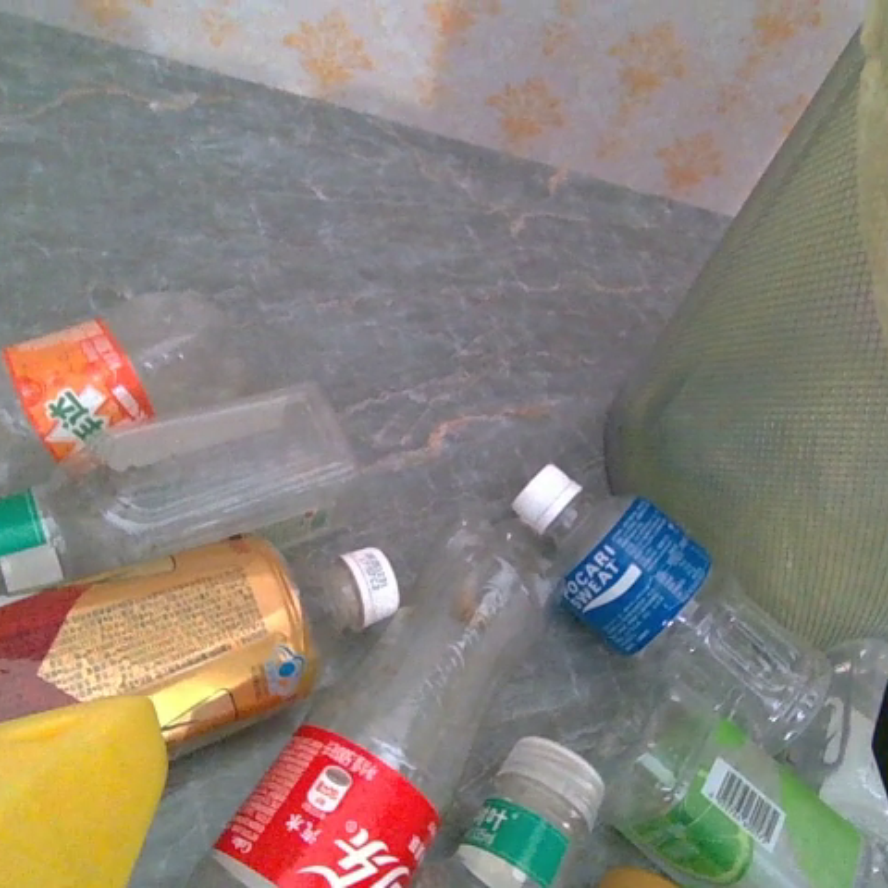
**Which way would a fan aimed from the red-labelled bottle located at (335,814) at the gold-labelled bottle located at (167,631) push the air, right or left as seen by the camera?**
left

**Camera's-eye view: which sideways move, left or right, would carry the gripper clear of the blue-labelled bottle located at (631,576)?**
left

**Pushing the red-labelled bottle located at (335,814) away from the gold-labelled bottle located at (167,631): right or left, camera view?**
right

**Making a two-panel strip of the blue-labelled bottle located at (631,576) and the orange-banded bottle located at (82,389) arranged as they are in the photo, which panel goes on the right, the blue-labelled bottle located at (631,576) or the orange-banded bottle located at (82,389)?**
the blue-labelled bottle

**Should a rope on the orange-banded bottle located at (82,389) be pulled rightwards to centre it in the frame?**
yes

